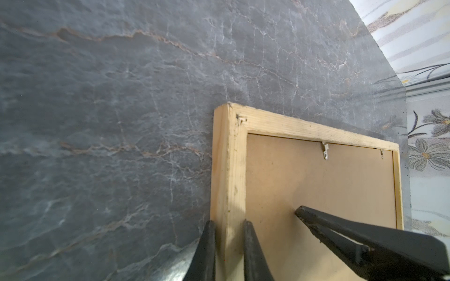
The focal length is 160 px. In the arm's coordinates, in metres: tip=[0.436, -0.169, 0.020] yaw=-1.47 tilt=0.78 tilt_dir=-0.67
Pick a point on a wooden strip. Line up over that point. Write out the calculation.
Wooden strip: at (227, 214)
Spot straight below the gripper: (229, 229)
Offset right in the image ≈ -0.005 m
Offset up in the image ≈ 0.011 m
Image right, in the arm's axes = (cos(yaw), sin(yaw)) = (cos(-1.47), sin(-1.47)) = (0.101, -0.995)
Image up, in the arm's axes = (-sin(yaw), cos(yaw)) = (0.995, 0.101)
Move = offset right × image right + offset up × image up = -0.005 × (0.101, -0.995) + 0.011 × (0.995, 0.101) = (0.010, 0.006) m
Goal = tip + move = (0.436, -0.169) + (0.010, 0.006) = (0.446, -0.163) m
Distance to move = √(0.010² + 0.006²) = 0.012 m
Lined up to begin with (within 0.02 m)? 0.012 < 0.02, so yes
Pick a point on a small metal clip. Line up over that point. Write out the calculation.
Small metal clip: at (324, 143)
Spot straight below the gripper: (229, 229)
Offset right in the image ≈ 0.125 m
Offset up in the image ≈ 0.050 m
Image right, in the arm's axes = (cos(yaw), sin(yaw)) = (cos(-1.47), sin(-1.47)) = (0.101, -0.995)
Image up, in the arm's axes = (-sin(yaw), cos(yaw)) = (0.995, 0.101)
Move = offset right × image right + offset up × image up = 0.125 × (0.101, -0.995) + 0.050 × (0.995, 0.101) = (0.062, -0.119) m
Goal = tip + move = (0.436, -0.169) + (0.062, -0.119) = (0.498, -0.288) m
Distance to move = √(0.062² + (-0.119)²) = 0.134 m
Lined up to begin with (within 0.02 m)? 0.134 ≥ 0.02, so no
